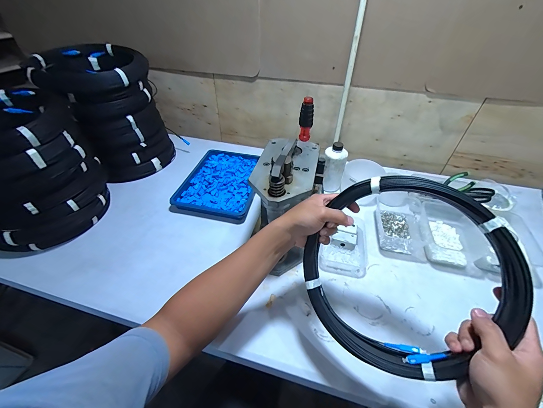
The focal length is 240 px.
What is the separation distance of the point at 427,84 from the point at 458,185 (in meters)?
0.364

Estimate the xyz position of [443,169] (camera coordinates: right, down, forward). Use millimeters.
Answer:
(720, -142, 989)

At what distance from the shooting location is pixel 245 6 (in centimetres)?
91.9

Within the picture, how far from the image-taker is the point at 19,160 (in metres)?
0.465

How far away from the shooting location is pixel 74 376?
8.96 inches

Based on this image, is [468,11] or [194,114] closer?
[468,11]

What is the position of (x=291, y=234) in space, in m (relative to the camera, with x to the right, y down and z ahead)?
(0.033, 0.049, 0.389)

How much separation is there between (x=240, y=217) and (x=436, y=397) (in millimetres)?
545

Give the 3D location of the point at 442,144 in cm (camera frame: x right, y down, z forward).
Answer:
(66.7, -23.3, 92.2)

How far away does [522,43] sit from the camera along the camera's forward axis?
0.680 meters

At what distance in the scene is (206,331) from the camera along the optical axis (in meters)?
0.351

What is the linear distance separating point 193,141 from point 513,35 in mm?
1103

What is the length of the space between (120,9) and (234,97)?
48.4cm

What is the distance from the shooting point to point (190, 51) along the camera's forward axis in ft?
3.003

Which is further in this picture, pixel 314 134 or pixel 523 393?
pixel 314 134

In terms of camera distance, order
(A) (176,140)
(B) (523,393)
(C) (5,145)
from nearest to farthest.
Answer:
1. (B) (523,393)
2. (C) (5,145)
3. (A) (176,140)

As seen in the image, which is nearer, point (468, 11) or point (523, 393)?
point (523, 393)

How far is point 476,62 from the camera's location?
0.735 m

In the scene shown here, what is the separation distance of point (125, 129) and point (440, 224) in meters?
0.971

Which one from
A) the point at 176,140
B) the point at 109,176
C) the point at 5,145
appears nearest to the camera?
the point at 5,145

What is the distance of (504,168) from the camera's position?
924 mm

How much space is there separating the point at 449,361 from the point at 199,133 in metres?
1.150

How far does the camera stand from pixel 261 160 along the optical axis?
1.794 ft
